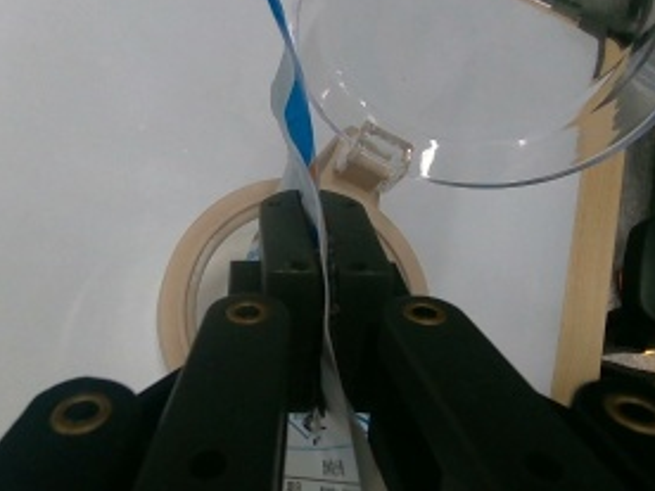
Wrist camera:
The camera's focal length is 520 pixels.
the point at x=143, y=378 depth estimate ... 21.2 cm.
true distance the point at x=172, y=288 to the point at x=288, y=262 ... 5.7 cm.
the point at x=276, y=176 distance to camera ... 25.3 cm.
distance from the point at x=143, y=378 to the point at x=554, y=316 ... 21.4 cm.
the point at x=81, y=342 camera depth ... 20.7 cm.
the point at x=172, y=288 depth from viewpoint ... 13.5 cm.
